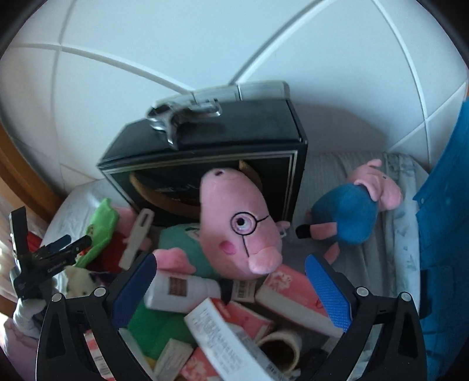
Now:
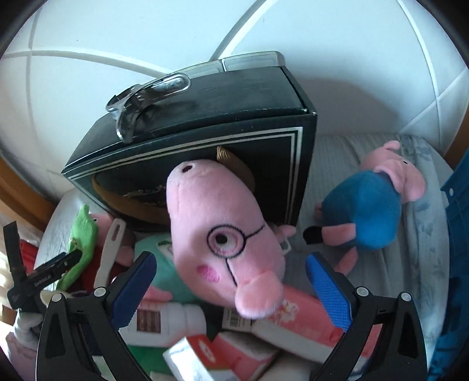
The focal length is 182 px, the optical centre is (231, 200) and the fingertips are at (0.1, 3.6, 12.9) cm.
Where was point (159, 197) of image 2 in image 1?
[185, 195]
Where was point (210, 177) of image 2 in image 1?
[236, 180]
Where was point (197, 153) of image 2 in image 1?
[224, 163]
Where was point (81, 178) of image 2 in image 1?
[119, 172]
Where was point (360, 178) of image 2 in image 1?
[342, 188]
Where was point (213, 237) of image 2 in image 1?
[235, 220]
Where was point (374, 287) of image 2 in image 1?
[354, 276]
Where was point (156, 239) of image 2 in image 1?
[183, 226]
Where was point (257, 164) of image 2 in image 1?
[265, 174]
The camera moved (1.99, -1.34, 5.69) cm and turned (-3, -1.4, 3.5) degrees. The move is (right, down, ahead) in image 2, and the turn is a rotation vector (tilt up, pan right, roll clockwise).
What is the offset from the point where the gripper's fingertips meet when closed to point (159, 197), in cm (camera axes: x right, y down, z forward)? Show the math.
Same point in image 1: (185, 195)
Lens distortion: too large to triangulate
Depth by eye ≈ 17.8 cm
Right of the camera ≈ -7.5 cm
Down from the camera ≈ -0.3 cm
Offset = (right, down, depth) - fingertips = (-7.5, -0.3, 17.8) - (0.1, 3.6, 12.9) = (-7.6, -3.9, 4.9) cm
Is that point where the fingertips would close? no
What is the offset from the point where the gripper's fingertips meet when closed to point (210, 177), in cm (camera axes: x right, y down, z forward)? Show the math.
Same point in image 1: (236, 180)
Lens distortion: small
With the camera's turn undone = (236, 180) rotated by (3, 1.4, -3.5) degrees = (239, 170)
Parallax in x = 239 - 210 = 29 px
Pixels from centre = 239 - 231 = 8 px
Depth = (focal length × move right - pixels from centre × move ahead) / parallax = (182 × 1.99 - 8 × 5.69) / 29 = (362.18 - 45.52) / 29 = 316.66 / 29 = 10.9 cm
Right of the camera = (x - centre x) × depth / focal length = (210 - 231) × 10.9 / 182 = -1.3 cm
Down from the camera = (y - centre y) × depth / focal length = (177 - 200) × 10.9 / 182 = -1.4 cm
Offset = (right, down, depth) - fingertips = (-1.3, -1.4, 10.9) - (0.1, 3.6, 12.9) = (-1.4, -5.0, -2.0) cm
Is that point where the fingertips would close? no
